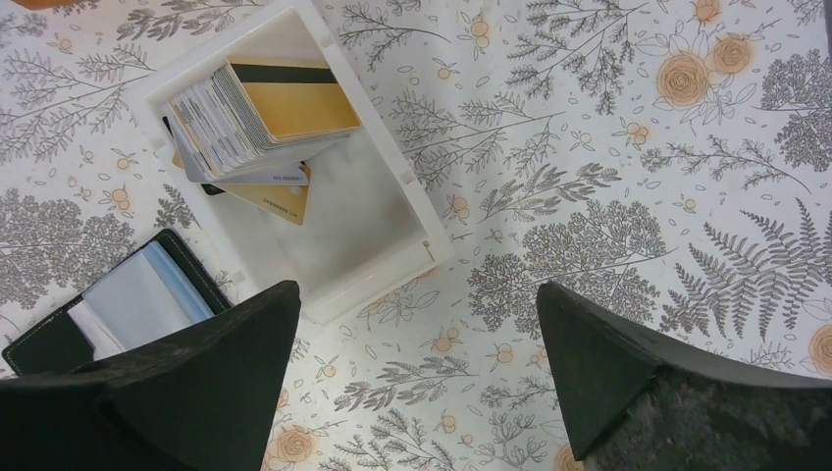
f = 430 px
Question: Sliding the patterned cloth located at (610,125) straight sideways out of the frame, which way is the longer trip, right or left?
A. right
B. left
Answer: B. left

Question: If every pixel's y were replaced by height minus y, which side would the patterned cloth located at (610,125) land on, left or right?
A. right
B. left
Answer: A. right

